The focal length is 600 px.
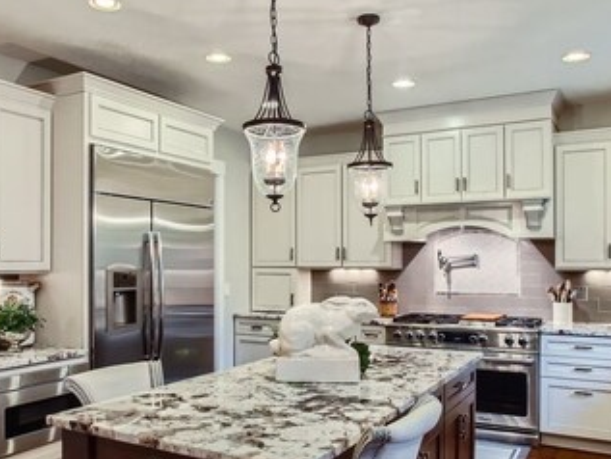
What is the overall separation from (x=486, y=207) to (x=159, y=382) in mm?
3392

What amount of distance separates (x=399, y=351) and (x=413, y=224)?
228 centimetres

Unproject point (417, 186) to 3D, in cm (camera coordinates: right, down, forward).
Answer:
(94, -35, 516)

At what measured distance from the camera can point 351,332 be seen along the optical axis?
244cm

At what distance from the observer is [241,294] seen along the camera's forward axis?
5942 millimetres

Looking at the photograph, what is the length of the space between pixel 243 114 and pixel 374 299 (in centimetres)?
212

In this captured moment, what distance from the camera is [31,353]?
3268mm

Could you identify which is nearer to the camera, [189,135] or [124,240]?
[124,240]

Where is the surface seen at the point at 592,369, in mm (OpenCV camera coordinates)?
(2072, 1020, 4379)

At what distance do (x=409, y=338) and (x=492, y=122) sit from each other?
1845 mm

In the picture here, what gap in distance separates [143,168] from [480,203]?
2730 mm

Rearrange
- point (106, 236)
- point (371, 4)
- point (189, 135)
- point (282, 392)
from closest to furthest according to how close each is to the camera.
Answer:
1. point (282, 392)
2. point (371, 4)
3. point (106, 236)
4. point (189, 135)

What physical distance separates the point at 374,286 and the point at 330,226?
73cm

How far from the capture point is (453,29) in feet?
11.4

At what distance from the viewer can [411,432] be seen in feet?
5.26

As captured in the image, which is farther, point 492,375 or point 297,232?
point 297,232

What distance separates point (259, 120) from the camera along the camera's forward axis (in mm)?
2392

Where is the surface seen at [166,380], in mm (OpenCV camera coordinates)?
(-959, 1046, 4050)

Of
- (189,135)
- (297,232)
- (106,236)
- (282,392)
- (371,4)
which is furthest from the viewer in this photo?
(297,232)

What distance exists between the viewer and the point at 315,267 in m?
5.80

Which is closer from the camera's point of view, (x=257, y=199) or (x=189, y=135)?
(x=189, y=135)

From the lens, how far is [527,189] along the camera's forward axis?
15.7ft

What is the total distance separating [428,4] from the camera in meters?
3.14
